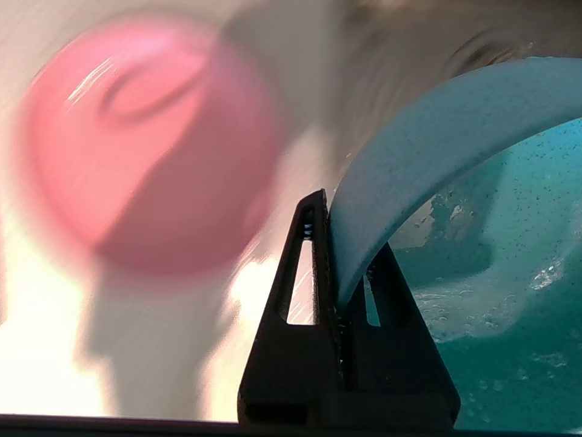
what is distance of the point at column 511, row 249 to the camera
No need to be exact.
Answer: about 17 cm
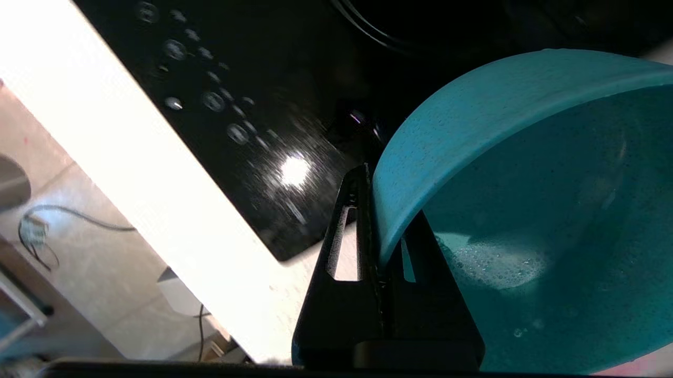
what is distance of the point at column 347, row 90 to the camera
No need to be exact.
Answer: about 24 cm
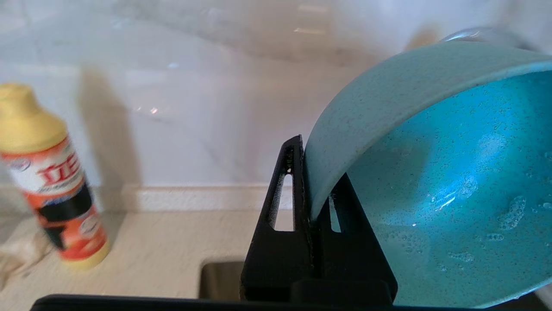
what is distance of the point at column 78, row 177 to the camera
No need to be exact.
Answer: about 32 cm
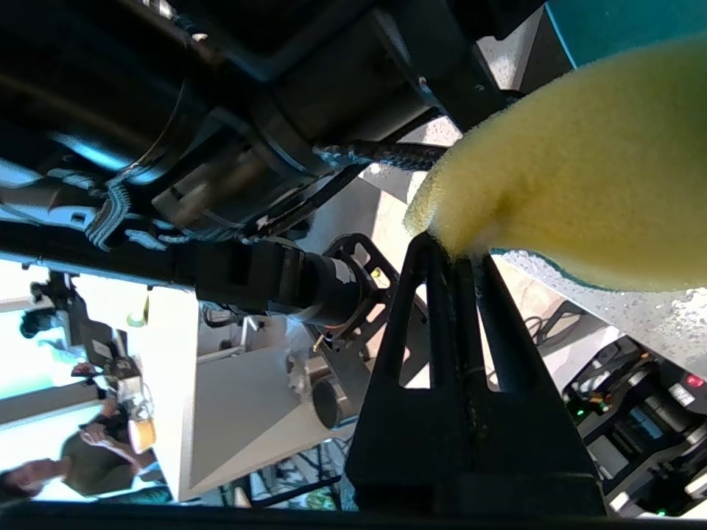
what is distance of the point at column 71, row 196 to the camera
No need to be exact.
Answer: about 22 cm
